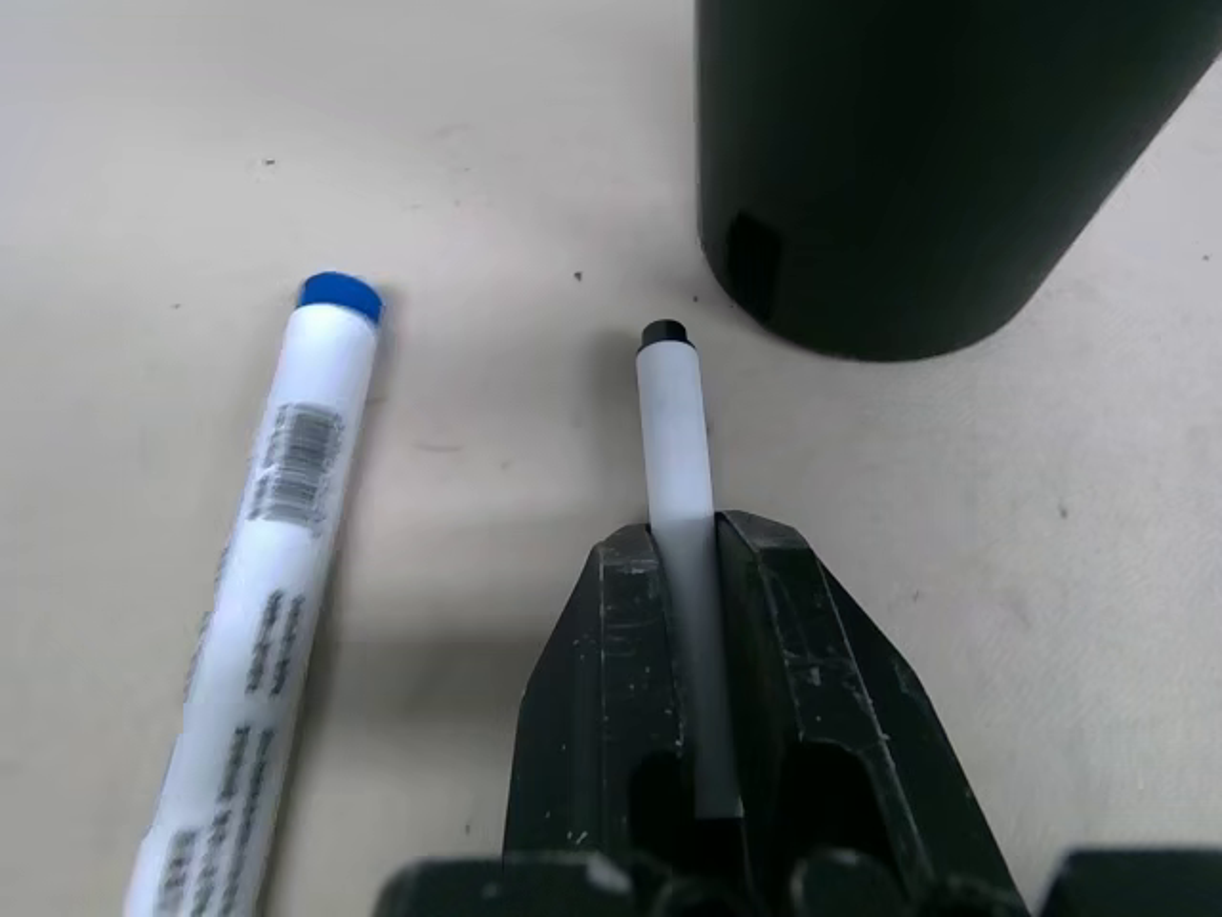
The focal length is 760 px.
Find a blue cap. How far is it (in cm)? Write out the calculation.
Pixel: (329, 287)
Opposite edges: (301, 285), (381, 305)
Size in the image = sqrt((381 - 301)^2 + (305 - 285)^2) = 82 px
Real size ≈ 1.3 cm
Depth = focal length * real size / size in the image = 760 * 1.3 / 82 = 12.0 cm
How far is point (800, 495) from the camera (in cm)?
11.5
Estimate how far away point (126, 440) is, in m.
0.121
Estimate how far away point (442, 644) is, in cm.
10.4
